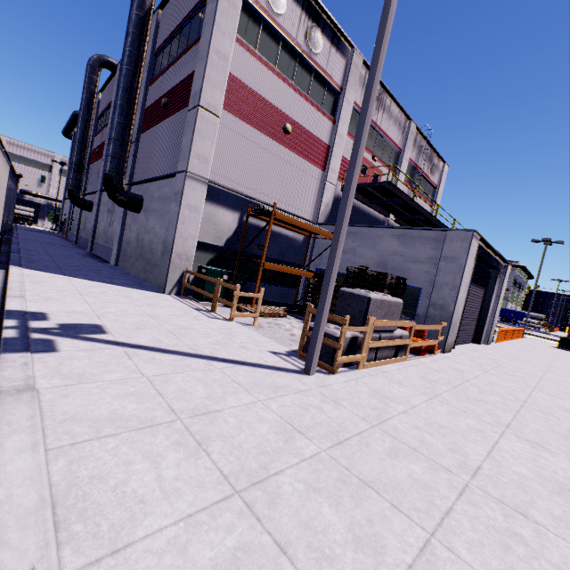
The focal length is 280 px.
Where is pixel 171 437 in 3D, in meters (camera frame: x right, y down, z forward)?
(-1.23, 1.66, 3.09)

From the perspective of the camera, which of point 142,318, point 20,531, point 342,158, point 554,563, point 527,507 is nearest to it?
point 20,531

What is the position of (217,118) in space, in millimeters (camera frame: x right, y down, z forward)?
(-2717, -6711, 11516)

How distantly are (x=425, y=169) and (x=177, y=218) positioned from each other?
22.9 m

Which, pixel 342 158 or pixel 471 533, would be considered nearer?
pixel 471 533

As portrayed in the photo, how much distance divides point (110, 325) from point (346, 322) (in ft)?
17.0

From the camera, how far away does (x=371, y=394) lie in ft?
18.0

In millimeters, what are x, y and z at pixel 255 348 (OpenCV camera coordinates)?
(-715, 1527, 6832)

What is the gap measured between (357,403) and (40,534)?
4221 millimetres

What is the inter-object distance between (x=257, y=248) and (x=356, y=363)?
8621 millimetres

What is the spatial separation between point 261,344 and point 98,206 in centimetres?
2229

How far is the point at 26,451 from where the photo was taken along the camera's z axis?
2.48m

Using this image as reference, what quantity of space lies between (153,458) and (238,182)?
1200cm

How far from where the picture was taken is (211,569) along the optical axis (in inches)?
74.5

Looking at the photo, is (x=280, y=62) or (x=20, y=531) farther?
(x=280, y=62)

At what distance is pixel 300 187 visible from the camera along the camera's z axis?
1553 cm

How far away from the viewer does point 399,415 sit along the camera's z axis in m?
4.83

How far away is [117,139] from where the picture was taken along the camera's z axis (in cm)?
1377

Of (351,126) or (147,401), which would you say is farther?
(351,126)

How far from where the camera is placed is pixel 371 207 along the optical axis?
20.2 metres

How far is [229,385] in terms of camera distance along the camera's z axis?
15.2 ft

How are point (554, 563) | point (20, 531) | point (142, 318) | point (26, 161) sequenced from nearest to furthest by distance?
point (20, 531) < point (554, 563) < point (142, 318) < point (26, 161)

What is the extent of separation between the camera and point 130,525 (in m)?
2.07
